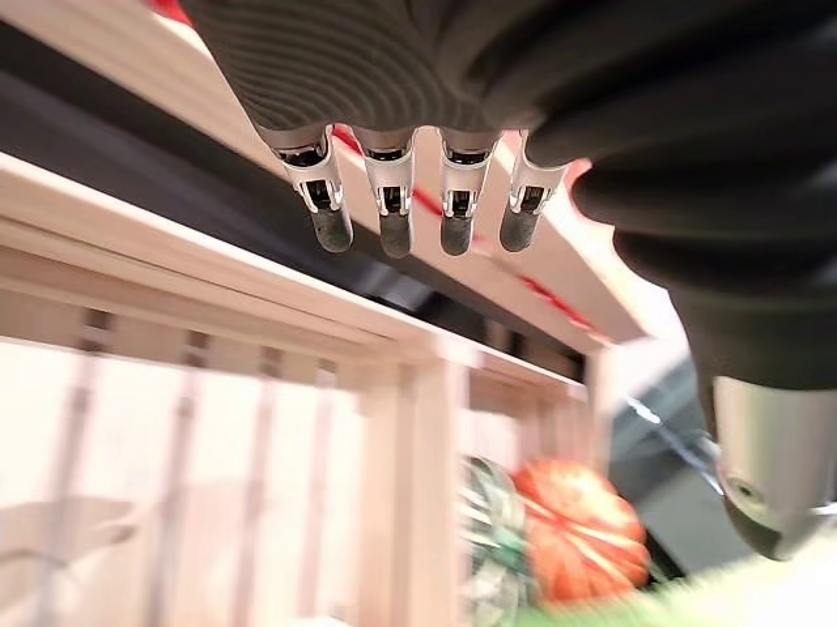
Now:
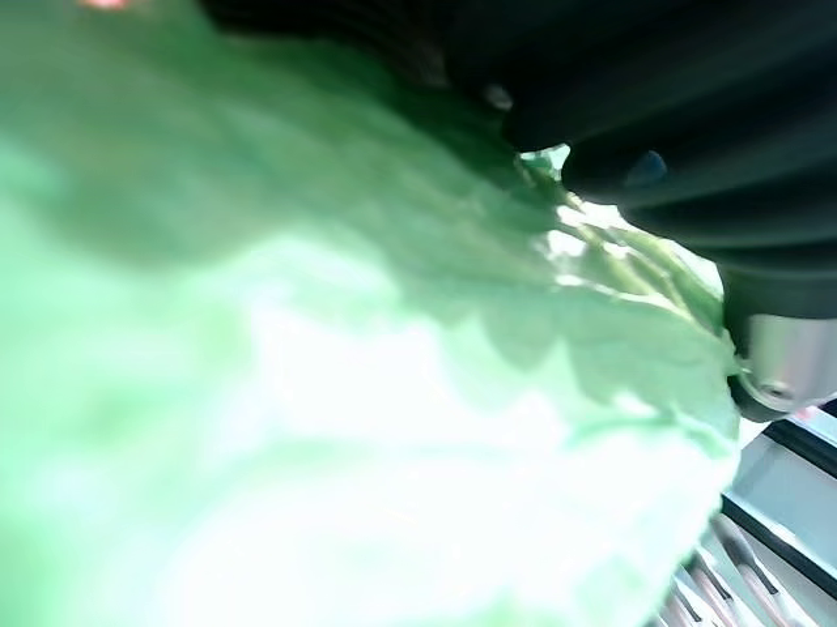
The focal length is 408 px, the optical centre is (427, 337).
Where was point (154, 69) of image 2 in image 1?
out of view
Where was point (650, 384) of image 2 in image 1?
out of view
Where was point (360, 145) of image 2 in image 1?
out of view
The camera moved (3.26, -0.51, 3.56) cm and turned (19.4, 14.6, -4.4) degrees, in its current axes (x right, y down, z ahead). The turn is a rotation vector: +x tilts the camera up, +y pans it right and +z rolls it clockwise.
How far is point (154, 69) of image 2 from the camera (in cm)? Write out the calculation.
In image 1: out of view, so can't triangulate
Estimated depth ~ 6.2 cm
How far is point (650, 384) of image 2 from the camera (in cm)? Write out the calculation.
In image 1: out of view, so can't triangulate
Estimated depth ~ 9.7 cm
